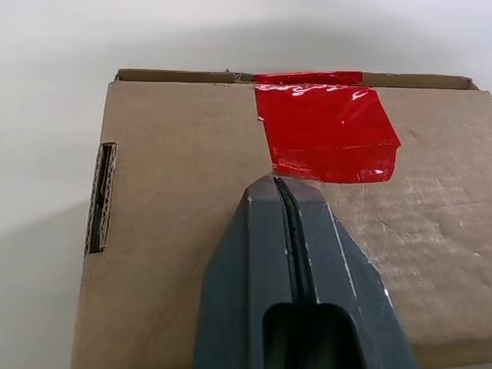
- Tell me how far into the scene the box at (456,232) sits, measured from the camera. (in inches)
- About 3.9 inches.
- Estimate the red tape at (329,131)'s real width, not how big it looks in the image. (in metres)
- I'd put it at 0.042 metres.
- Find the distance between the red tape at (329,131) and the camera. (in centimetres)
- Looks like 12.0 centimetres.
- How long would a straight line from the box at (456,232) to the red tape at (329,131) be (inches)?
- Roughly 1.8 inches in a straight line.
